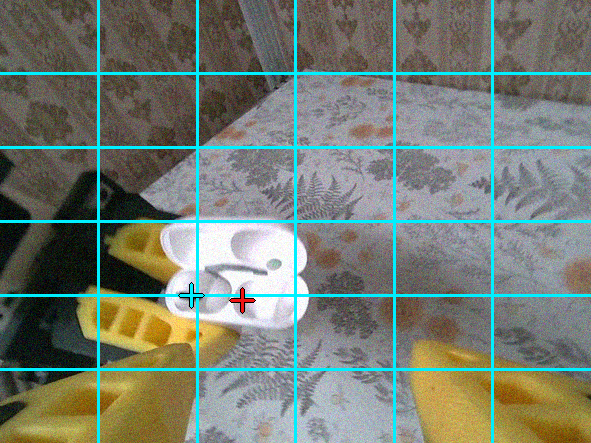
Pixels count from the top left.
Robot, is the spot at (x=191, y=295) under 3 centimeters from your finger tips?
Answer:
no
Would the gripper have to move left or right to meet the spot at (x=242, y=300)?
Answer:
left
